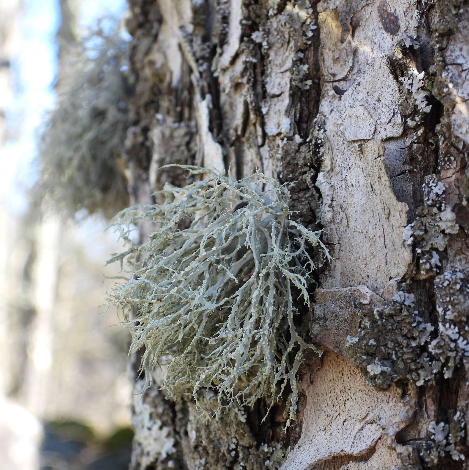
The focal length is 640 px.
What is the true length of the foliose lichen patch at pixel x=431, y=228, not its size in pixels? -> close to 0.023 m
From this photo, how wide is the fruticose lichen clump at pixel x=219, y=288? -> I'd put it at 0.058 m.
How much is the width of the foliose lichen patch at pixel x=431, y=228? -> Close to 0.011 m.
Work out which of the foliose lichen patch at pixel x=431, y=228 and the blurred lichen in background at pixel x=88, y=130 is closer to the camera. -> The foliose lichen patch is nearer the lens.
